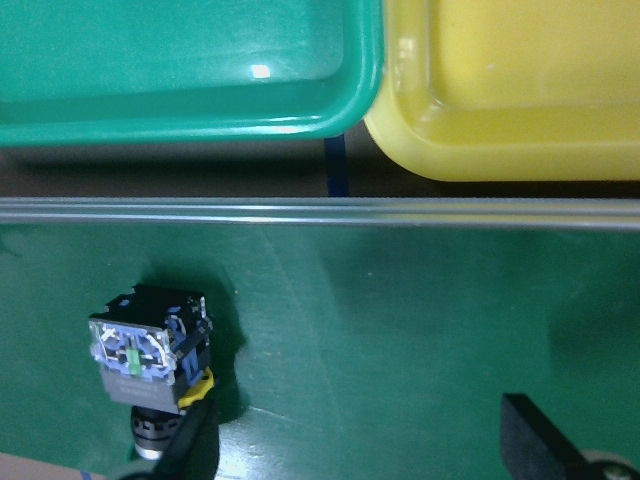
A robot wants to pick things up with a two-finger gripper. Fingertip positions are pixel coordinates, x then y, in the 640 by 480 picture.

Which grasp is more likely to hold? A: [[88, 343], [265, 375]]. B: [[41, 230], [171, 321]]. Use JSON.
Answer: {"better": "A", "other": "finger_hits_object"}

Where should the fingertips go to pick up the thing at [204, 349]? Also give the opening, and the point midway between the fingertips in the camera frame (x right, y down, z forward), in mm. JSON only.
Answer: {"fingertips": [[100, 301], [230, 386]], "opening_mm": 66, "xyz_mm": [-66, 44, 196]}

